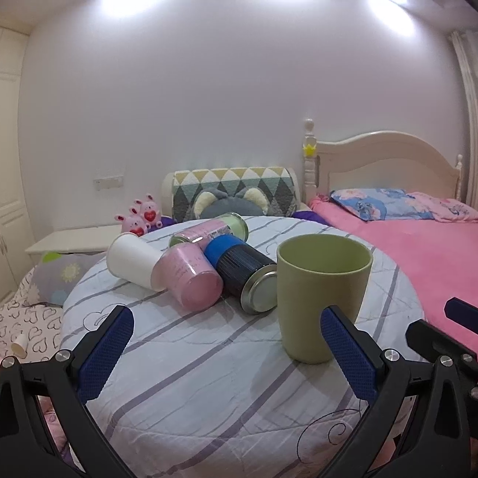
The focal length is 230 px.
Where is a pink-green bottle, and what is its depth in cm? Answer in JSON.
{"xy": [210, 229], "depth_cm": 35.0}
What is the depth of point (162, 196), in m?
1.22
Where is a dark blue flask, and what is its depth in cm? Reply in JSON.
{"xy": [241, 272], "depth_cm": 24.4}
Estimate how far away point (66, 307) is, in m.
0.26
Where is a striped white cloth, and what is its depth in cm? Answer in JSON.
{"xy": [212, 378], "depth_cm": 16.8}
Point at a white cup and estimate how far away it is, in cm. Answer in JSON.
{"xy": [131, 261], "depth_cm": 28.8}
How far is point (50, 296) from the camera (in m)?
0.88
